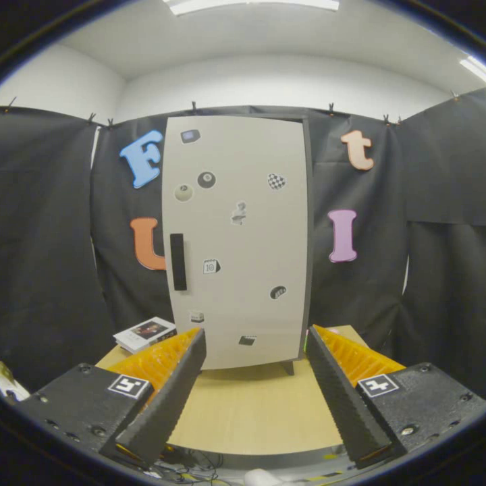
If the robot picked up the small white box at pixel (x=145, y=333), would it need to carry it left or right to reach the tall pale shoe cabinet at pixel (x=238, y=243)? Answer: right
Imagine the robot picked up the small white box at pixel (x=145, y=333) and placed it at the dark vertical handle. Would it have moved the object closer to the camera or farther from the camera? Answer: closer
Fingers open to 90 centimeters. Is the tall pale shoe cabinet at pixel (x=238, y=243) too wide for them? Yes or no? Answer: no
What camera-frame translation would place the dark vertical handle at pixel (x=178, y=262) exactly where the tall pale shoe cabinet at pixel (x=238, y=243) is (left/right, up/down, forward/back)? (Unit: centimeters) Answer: right: 14.6 centimeters / up: 5.5 centimeters / forward: 2.2 centimeters
